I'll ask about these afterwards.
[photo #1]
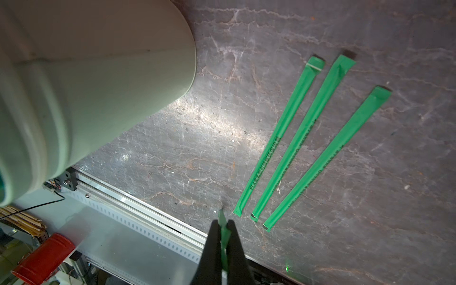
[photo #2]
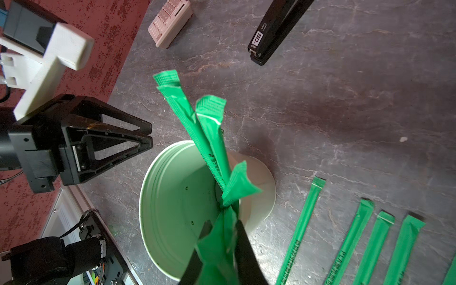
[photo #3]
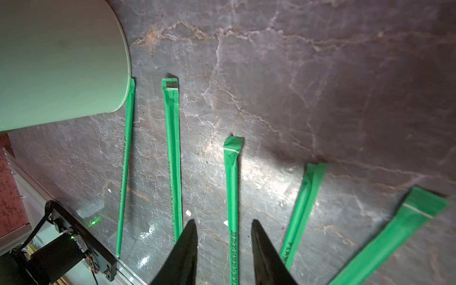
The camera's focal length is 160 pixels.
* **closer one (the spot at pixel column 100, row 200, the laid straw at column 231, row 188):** laid straw at column 231, row 188
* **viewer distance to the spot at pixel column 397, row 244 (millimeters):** 98
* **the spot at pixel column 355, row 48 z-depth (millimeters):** 83
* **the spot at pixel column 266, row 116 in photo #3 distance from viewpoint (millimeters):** 111
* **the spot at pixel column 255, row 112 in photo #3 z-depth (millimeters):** 114
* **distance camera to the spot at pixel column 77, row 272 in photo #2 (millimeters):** 329
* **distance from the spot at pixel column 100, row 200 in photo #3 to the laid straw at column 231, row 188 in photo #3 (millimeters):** 247
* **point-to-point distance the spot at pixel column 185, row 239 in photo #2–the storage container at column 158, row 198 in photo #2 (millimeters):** 55
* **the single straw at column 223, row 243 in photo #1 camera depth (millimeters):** 80
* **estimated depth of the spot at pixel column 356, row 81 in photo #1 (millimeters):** 147
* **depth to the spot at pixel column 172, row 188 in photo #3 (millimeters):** 166
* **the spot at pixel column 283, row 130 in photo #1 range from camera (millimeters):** 185
